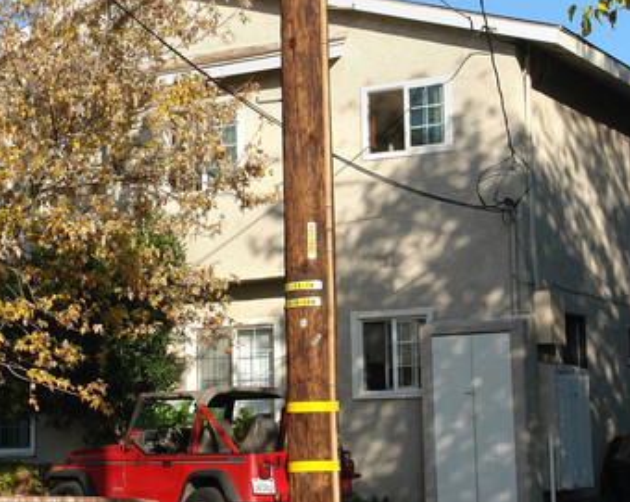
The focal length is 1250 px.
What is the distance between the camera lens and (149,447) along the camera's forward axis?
15477mm

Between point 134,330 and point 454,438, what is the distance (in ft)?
14.2

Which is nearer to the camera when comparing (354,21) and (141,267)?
(141,267)

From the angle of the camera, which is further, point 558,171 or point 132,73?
point 558,171

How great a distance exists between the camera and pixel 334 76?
17906 mm

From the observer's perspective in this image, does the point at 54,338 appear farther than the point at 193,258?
No

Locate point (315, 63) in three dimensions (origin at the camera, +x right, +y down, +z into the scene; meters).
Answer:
(0.01, -1.14, 7.60)

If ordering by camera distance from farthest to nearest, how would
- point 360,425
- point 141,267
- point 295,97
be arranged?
point 360,425 → point 141,267 → point 295,97

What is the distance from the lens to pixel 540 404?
1606cm

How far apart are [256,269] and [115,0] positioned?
5.12 meters

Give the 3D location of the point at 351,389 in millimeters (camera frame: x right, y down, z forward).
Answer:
(495, 1905, 17100)

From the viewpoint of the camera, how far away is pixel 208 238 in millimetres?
18530

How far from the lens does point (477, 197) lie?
16.5 m

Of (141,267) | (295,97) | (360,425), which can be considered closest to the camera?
(295,97)

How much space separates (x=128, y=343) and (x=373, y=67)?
5174mm

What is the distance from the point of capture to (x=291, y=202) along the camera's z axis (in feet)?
24.8

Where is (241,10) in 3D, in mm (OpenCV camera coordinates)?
(-1074, -3534, 18227)

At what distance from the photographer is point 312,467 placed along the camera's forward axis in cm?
727

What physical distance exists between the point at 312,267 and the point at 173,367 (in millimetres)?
10768

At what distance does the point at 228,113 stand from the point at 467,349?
430 centimetres

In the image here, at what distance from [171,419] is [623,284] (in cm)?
735

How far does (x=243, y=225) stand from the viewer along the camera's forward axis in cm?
1832

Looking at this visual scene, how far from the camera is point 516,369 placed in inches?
618
